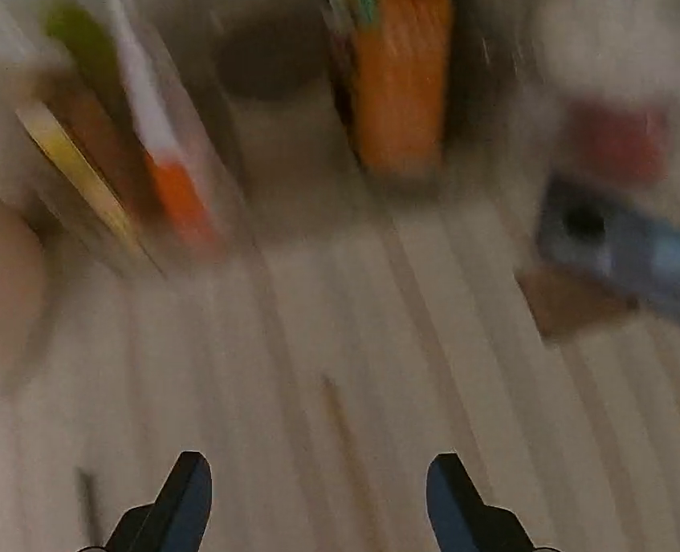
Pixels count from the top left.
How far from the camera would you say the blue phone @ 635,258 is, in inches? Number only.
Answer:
10.3
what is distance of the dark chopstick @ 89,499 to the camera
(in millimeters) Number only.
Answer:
213
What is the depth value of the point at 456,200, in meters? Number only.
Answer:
0.289
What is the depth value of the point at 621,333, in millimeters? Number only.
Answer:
245
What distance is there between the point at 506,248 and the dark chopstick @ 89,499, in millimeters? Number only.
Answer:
266
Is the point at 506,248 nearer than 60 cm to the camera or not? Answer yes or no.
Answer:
yes
